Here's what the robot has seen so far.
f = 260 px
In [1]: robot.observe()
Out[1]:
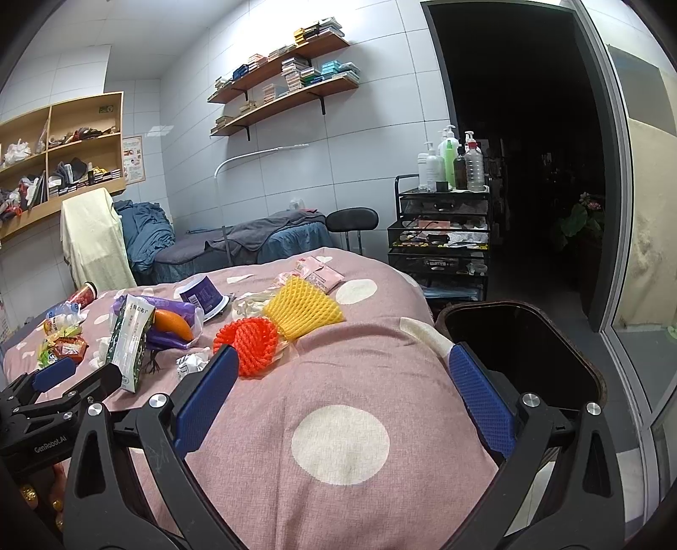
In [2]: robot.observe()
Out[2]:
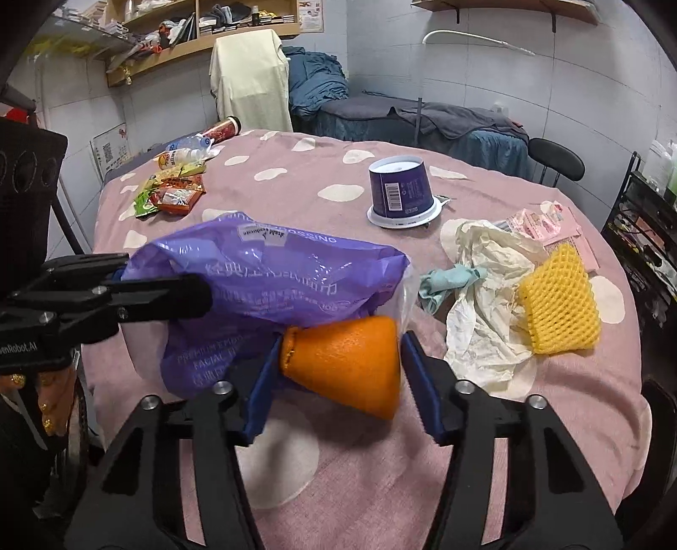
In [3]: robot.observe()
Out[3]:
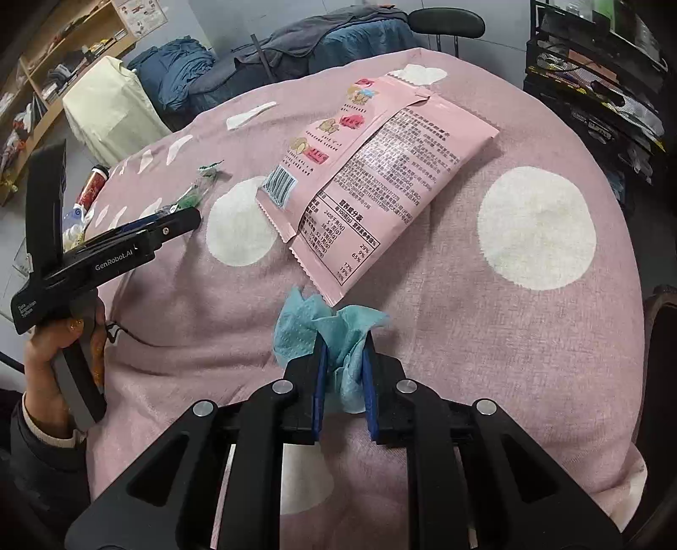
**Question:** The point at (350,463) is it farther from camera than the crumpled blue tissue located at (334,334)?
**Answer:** nope

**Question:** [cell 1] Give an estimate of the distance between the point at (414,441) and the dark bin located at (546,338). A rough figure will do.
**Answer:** 342 millimetres

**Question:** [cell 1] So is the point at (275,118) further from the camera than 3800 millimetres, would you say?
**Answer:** nope

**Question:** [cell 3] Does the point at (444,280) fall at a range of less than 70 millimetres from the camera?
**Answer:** nope

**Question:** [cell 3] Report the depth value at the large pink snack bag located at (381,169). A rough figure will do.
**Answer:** 124 millimetres

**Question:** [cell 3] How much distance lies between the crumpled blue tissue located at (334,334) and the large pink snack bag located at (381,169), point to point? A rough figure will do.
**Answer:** 83 millimetres

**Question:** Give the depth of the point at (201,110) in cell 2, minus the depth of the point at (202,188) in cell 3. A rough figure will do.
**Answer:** 1319 millimetres

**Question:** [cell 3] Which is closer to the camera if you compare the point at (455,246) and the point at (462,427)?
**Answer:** the point at (462,427)

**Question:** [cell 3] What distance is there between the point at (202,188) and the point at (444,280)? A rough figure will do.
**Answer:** 214 millimetres

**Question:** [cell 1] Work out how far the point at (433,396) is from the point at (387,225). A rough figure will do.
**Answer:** 1339 millimetres

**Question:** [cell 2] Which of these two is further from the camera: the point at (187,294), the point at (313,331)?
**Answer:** the point at (313,331)

